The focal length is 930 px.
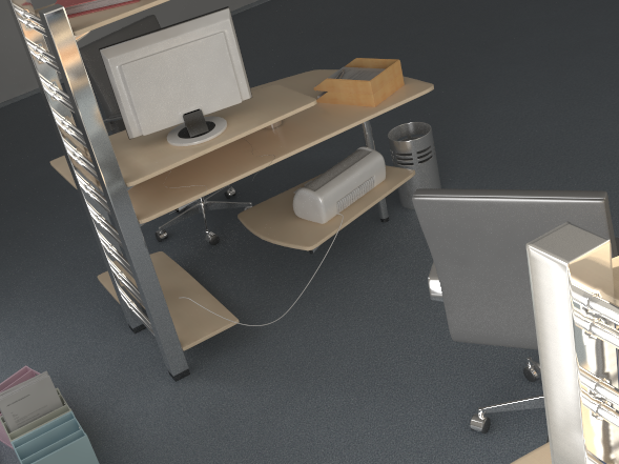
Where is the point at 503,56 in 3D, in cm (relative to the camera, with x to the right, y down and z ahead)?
(123, -112, 605)

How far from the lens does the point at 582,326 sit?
4.01ft

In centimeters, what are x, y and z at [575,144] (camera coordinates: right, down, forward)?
(133, -44, 481)

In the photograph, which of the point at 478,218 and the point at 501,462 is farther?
the point at 501,462

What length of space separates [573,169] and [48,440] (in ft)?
9.04

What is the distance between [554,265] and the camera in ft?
3.90

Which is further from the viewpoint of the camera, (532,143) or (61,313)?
(532,143)

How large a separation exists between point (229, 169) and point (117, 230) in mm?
519

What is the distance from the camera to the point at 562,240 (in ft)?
3.98

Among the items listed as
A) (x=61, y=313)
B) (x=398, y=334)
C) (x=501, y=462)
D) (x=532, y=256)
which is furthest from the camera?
(x=61, y=313)

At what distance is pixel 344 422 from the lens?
3357mm

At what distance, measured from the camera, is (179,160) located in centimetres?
345

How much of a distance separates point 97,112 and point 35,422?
3.88 feet

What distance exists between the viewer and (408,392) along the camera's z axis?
3.43 meters

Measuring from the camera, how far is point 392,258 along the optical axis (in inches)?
167

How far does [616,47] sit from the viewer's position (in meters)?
5.77

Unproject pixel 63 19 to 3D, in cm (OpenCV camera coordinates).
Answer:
(-82, -71, 306)

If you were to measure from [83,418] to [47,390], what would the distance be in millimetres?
289

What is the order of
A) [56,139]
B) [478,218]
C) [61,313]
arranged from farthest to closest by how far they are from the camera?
[56,139], [61,313], [478,218]

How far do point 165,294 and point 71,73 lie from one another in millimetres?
1295

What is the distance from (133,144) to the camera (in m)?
3.69

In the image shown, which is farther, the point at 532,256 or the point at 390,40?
the point at 390,40

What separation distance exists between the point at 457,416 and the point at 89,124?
163 cm
